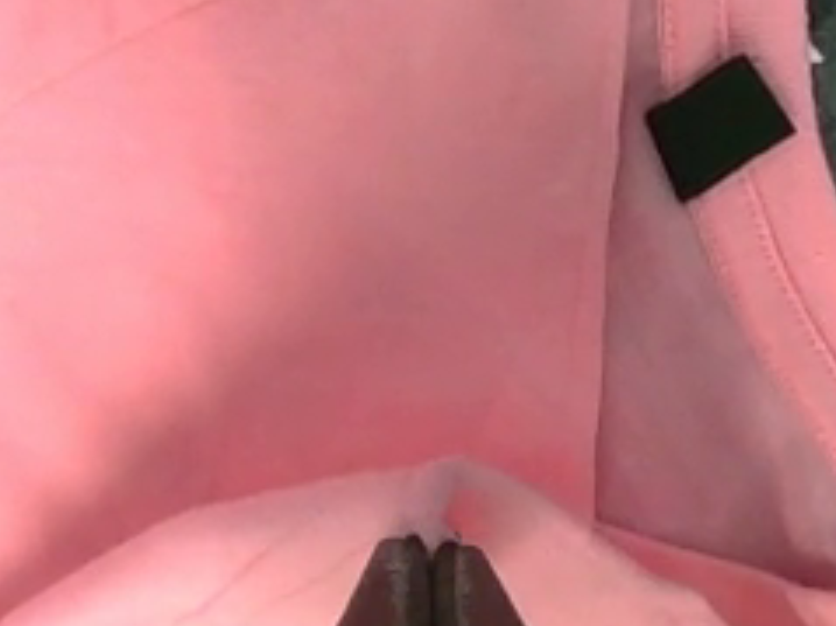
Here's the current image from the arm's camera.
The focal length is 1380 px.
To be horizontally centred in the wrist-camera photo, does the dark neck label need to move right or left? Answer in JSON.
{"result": "left"}
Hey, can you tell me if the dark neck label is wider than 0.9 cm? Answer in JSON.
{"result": true}
